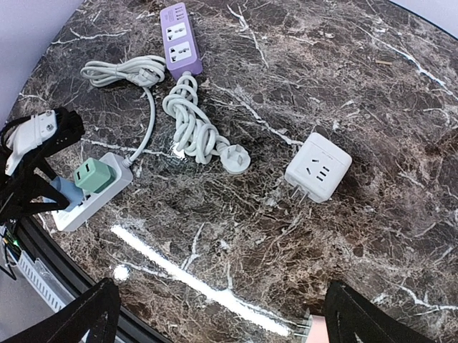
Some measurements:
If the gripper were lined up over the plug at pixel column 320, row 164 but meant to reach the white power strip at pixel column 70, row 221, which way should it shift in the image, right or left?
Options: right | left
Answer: left
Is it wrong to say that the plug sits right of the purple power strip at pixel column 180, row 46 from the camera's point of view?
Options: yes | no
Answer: no
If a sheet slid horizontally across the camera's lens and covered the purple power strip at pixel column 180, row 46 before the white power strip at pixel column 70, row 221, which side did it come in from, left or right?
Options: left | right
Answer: right
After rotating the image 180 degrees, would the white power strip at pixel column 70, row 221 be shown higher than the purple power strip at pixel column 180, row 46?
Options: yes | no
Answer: yes
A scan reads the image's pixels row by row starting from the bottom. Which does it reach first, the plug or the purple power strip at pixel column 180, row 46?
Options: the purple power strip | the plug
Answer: the plug
